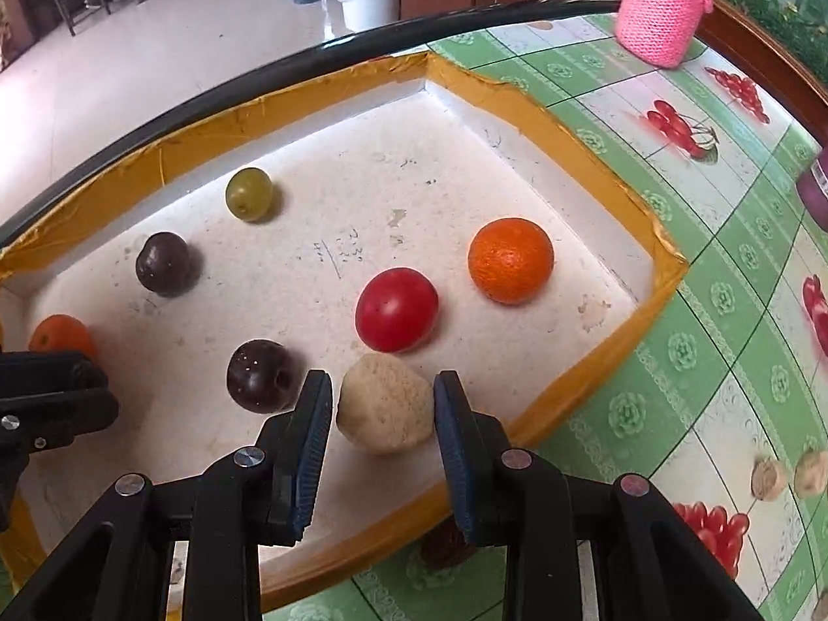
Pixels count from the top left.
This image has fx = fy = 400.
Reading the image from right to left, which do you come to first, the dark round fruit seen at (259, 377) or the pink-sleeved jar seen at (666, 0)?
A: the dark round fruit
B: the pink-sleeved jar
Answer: B
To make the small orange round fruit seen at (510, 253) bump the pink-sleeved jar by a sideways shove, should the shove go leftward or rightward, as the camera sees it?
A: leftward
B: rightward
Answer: B
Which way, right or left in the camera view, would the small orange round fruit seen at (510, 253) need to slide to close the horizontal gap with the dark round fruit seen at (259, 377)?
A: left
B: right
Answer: A
